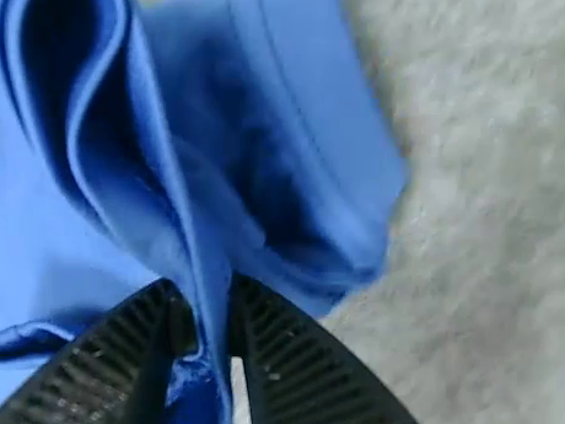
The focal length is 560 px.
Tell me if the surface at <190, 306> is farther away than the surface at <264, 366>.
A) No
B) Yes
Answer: B) Yes
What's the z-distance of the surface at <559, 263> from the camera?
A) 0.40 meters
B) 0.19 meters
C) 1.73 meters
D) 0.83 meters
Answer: B) 0.19 meters
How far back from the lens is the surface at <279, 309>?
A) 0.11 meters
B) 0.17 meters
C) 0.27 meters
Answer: A) 0.11 meters
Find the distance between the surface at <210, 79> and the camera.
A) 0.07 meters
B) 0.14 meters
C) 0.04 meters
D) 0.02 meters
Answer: B) 0.14 meters
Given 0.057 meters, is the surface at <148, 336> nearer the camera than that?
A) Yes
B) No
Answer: B) No
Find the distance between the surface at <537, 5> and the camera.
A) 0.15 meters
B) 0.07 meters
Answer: A) 0.15 meters
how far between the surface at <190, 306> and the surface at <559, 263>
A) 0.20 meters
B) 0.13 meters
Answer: B) 0.13 meters
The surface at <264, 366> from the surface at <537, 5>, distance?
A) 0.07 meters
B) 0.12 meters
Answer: B) 0.12 meters
